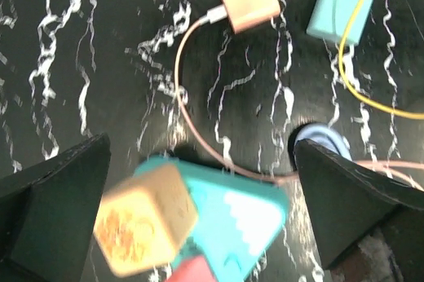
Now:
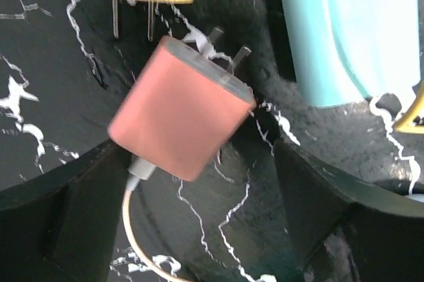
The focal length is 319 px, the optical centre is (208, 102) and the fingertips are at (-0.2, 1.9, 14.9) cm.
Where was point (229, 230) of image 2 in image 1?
[228, 95]
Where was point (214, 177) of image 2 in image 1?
[242, 53]
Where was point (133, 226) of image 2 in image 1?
[182, 54]
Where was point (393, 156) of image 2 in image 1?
[329, 99]
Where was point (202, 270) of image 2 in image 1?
[196, 114]
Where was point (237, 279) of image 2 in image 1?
[210, 132]
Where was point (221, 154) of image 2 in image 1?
[253, 44]
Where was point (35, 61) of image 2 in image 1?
out of view
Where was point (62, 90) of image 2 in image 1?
out of view
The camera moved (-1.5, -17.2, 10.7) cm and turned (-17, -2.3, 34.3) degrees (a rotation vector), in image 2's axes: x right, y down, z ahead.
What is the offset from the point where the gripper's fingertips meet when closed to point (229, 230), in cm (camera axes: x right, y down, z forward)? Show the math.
Match in image 1: (228, 95)
Lens distortion: small
Without the rotation = (228, 95) rotated by (17, 2.3, -34.3) degrees = (205, -12)
Parallax in y = -12 - 230 = -242 px
Pixels from centre = -12 - 102 = -114 px
Depth = (focal length · move down - pixels from centre · move ahead) / parallax = (319 · (-17.2) - (-114) · 10.7) / (-242) = (-5486.8 - (-1219.8)) / (-242) = -4267 / (-242) = 17.6 cm
Right of the camera = (x - centre x) · depth / focal length = (229 - 208) · 17.6 / 319 = 1.2 cm
Down from the camera = (y - centre y) · depth / focal length = (230 - 102) · 17.6 / 319 = 7.1 cm
Offset = (right, down, depth) - fingertips = (1.2, 7.1, 17.6) - (-0.2, 1.9, 14.9) = (1.4, 5.2, 2.7) cm
Between the fingers? no
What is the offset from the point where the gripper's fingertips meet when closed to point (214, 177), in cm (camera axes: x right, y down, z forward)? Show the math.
Match in image 1: (242, 53)
Lens distortion: small
Without the rotation = (242, 53) rotated by (17, 2.3, -34.3) degrees = (192, -62)
Parallax in y = -62 - 177 = -239 px
Pixels from centre = -62 - 102 = -164 px
Depth = (focal length · move down - pixels from centre · move ahead) / parallax = (319 · (-17.2) - (-164) · 10.7) / (-239) = (-5486.8 - (-1754.8)) / (-239) = -3732 / (-239) = 15.6 cm
Right of the camera = (x - centre x) · depth / focal length = (214 - 208) · 15.6 / 319 = 0.3 cm
Down from the camera = (y - centre y) · depth / focal length = (177 - 102) · 15.6 / 319 = 3.7 cm
Offset = (right, down, depth) - fingertips = (0.3, 3.7, 15.6) - (-0.2, 1.9, 14.9) = (0.5, 1.8, 0.7) cm
Between the fingers? maybe
